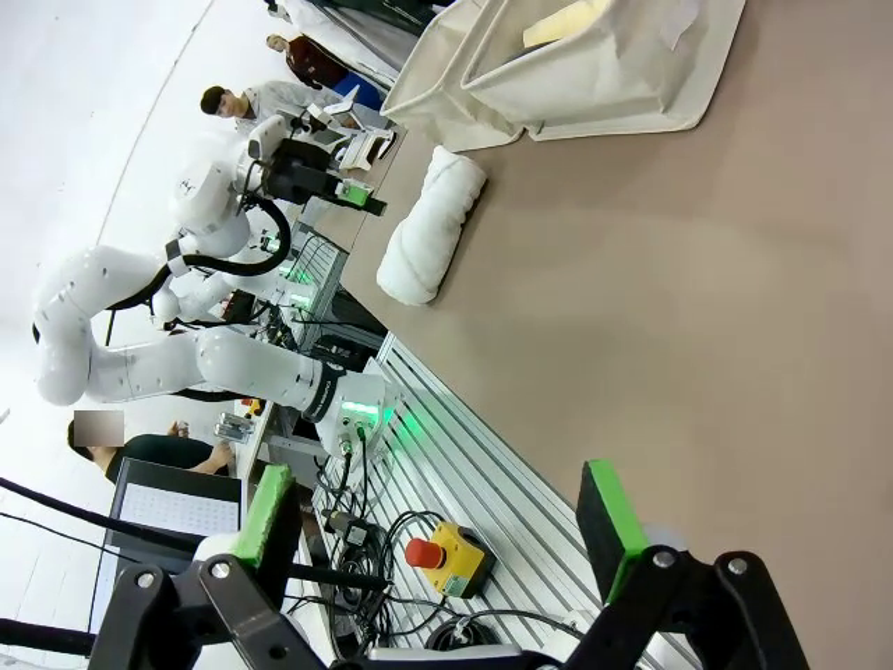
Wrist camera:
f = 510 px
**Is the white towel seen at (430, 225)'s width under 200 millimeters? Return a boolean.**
true

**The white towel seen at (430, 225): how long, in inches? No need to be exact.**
8 inches or so.

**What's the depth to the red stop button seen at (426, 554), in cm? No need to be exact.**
Approximately 60 centimeters.

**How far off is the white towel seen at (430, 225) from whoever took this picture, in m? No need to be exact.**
It's 0.64 meters away.

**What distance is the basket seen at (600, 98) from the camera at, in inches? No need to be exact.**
Maybe 16 inches.

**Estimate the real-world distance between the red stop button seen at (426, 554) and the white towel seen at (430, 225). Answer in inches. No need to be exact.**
Looks like 17 inches.

